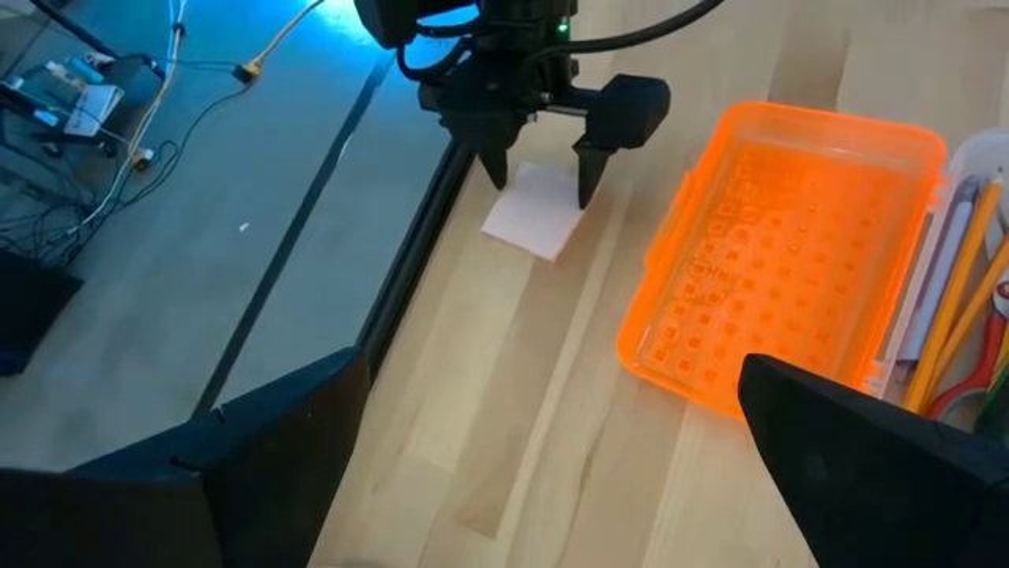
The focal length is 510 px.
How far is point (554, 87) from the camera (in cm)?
35.3
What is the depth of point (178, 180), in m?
1.97
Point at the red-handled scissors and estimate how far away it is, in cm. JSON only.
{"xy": [971, 387], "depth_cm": 27.2}
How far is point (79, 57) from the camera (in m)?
2.16
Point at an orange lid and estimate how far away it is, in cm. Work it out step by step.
Pixel: (782, 251)
Edge pixels: (724, 413), (831, 114)
Size in the image = √((831 − 724)² + (413 − 114)²) = 318 px
True size ≈ 21.8 cm
Distance from the camera = focal length × true size / size in the image = 510 × 21.8 / 318 = 35.0 cm
